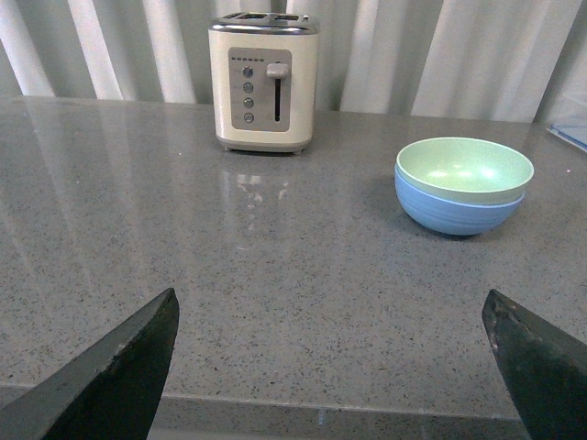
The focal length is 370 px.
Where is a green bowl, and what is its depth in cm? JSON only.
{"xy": [463, 170], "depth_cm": 44.2}
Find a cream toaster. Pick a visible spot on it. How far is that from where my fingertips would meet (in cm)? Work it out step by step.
Where the fingertips would meet: pixel (325, 302), depth ≈ 10.2 cm
Cream toaster: pixel (263, 54), depth ≈ 47.2 cm
Ahead = object depth − fingertip depth = 47.2 − 10.2 = 37.0 cm
Right of the fingertips ≈ -4.7 cm
Down from the fingertips ≈ -24.3 cm
Distance = √(ahead² + right² + down²) = √(37.0² + (-4.7)² + (-24.3)²) = 44.5 cm
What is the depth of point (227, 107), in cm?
51.4
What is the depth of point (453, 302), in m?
0.307
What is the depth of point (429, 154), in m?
0.439
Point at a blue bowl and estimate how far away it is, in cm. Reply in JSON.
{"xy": [435, 213], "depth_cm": 36.1}
